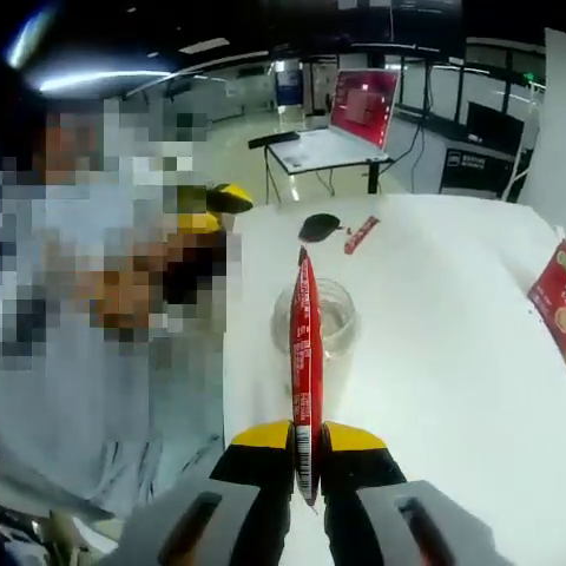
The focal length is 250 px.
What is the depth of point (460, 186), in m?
1.821
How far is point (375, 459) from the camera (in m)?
0.074
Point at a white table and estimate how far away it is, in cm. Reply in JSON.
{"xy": [448, 389], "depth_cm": 30.0}
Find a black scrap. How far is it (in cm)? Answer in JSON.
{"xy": [318, 226], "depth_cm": 51.7}
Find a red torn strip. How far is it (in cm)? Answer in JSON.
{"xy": [361, 234], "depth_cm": 52.0}
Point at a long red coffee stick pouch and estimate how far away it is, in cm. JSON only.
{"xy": [305, 342], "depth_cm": 12.2}
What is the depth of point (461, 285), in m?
0.419
